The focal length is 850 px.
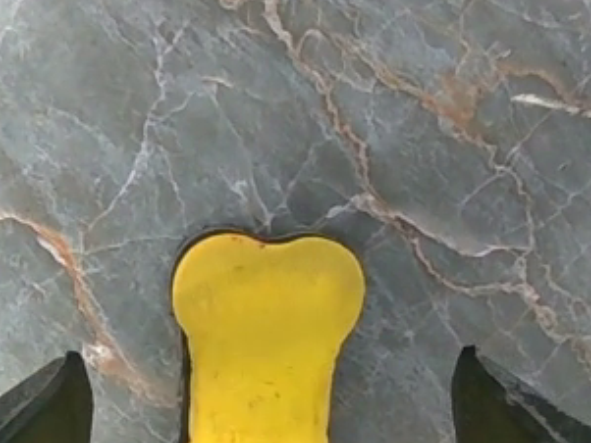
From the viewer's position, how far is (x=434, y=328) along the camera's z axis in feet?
0.62

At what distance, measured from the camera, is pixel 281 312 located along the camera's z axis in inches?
6.46

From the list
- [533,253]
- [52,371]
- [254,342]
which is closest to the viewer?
[52,371]

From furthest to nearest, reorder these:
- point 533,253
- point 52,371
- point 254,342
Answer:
point 533,253
point 254,342
point 52,371

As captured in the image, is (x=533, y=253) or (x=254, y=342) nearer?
(x=254, y=342)

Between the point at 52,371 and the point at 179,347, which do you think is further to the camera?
the point at 179,347

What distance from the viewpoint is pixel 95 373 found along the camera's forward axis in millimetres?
182

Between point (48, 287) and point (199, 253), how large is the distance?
0.123 feet

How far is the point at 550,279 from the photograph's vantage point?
0.19 m

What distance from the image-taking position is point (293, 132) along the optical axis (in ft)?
0.58

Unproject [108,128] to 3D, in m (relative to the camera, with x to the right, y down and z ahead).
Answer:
(-0.038, -0.019, 0.173)

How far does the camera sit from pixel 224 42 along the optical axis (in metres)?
0.17

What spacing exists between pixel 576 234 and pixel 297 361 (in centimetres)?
7.0

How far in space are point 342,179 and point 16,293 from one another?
0.07 metres

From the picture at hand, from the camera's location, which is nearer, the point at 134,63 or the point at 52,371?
the point at 52,371

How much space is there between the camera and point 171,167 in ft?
0.58

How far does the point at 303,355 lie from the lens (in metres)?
0.17

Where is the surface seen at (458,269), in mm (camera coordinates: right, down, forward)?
(36, 11, 186)

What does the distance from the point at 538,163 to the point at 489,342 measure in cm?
4.1

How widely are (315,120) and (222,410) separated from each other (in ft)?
0.20

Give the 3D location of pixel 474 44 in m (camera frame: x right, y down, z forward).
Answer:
(0.037, -0.036, 0.178)

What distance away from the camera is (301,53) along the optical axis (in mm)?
175

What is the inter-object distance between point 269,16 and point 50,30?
43mm
